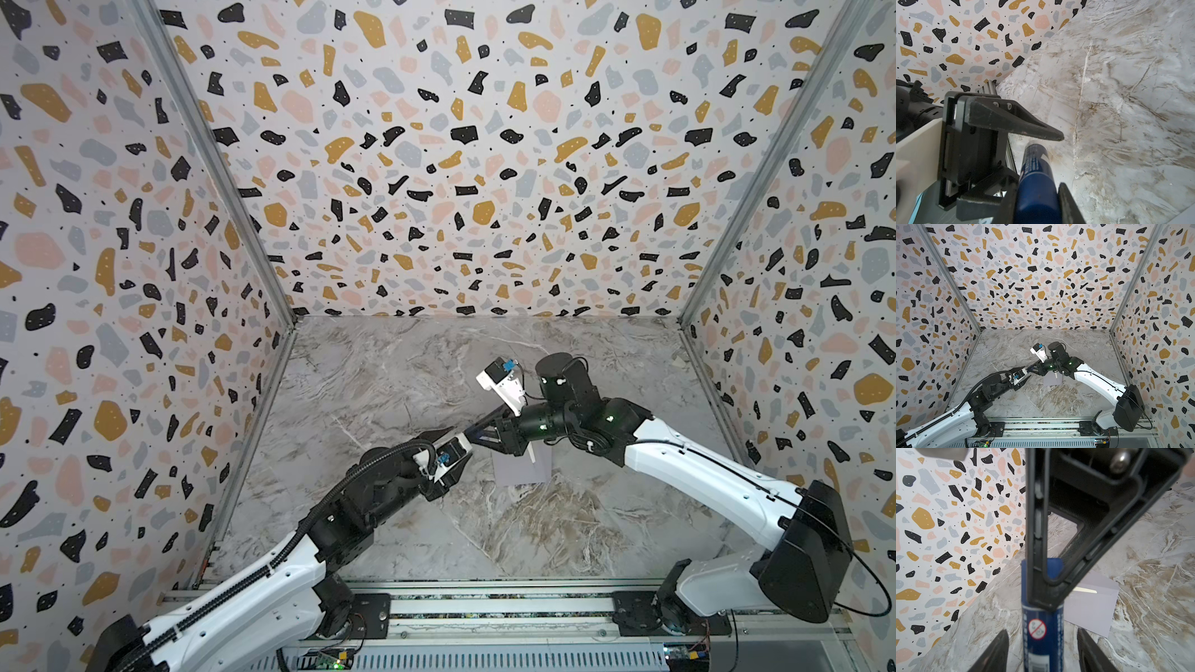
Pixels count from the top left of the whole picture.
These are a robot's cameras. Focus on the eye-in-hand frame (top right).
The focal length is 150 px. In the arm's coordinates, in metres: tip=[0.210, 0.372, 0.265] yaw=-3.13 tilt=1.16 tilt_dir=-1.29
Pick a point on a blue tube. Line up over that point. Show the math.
Blue tube: at (1035, 162)
Where the gripper would land: (1109, 209)
Offset right in the image ≈ -0.005 m
Offset up in the image ≈ 0.019 m
Image right, in the arm's axes = (cos(yaw), sin(yaw)) = (cos(-3.13), sin(-3.13)) = (-1.000, -0.012)
Image up, in the arm's axes = (-sin(yaw), cos(yaw)) = (0.012, -1.000)
Move = offset right × image right + offset up × image up = -0.005 × (-1.000, -0.012) + 0.019 × (0.012, -1.000) = (0.005, -0.019) m
Target = tip + move = (0.210, 0.372) + (0.005, -0.019) = (0.215, 0.353) m
Distance to move = √(0.005² + (-0.019)²) = 0.01965 m
Lined up before moving (within 0.02 m)? 0.01965 < 0.02, so yes
